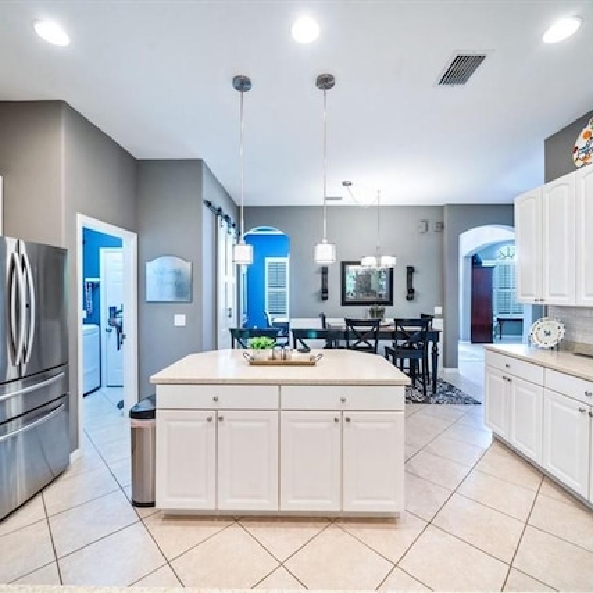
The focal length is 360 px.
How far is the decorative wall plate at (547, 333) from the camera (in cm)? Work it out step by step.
Edges: (529, 333), (565, 333)
Actual size: about 30.7 cm
Size in the image = 565 - 529 = 36 px
Depth = focal length * actual size / size in the image = 360 * 30.7 / 36 = 307.0 cm
